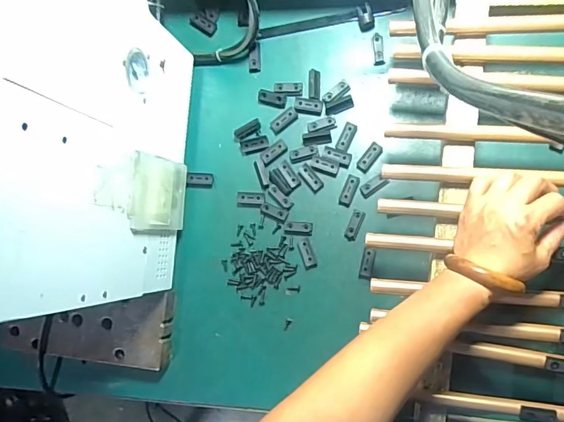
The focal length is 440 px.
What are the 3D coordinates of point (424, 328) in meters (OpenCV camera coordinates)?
(0.126, 0.104, 0.365)

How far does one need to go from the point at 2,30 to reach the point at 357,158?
35.6cm

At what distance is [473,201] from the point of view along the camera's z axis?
427 millimetres

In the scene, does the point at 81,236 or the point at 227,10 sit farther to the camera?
the point at 227,10

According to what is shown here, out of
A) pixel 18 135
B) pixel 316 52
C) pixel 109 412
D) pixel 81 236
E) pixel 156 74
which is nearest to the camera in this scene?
pixel 18 135

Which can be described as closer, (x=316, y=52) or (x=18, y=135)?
(x=18, y=135)

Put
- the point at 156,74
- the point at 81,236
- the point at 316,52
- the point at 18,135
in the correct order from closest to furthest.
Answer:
the point at 18,135 < the point at 81,236 < the point at 156,74 < the point at 316,52

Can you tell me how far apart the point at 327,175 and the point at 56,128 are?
29.4 centimetres

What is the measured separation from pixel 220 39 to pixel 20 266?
0.38 m

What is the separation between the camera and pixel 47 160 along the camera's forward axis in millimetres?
367

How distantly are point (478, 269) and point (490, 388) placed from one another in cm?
19.1

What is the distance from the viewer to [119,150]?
45.5 centimetres

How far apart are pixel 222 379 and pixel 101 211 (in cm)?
28.3

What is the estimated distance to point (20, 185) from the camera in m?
0.34

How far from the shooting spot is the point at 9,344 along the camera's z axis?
63.8 cm

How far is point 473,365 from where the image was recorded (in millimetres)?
489

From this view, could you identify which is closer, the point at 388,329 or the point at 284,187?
the point at 388,329

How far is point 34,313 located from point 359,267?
1.097ft

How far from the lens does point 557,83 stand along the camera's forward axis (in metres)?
0.44

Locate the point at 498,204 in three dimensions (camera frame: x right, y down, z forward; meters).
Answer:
(0.208, -0.005, 0.402)

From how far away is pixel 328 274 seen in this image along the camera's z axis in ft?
1.78

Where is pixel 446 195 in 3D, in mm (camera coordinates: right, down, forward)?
(182, -15, 469)

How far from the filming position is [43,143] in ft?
1.19
